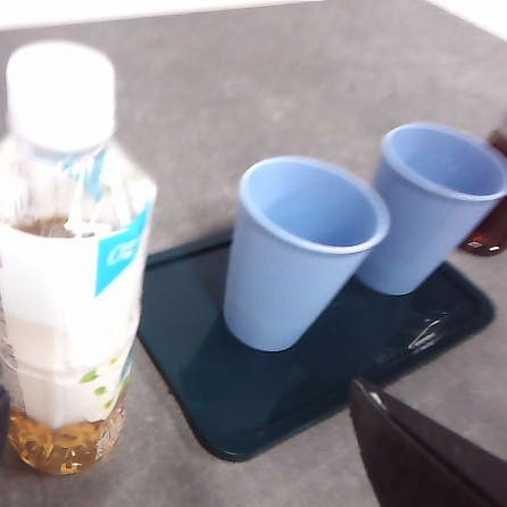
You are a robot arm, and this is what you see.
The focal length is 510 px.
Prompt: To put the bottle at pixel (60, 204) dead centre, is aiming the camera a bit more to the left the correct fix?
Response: yes

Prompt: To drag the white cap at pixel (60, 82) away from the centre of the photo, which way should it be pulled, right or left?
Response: left

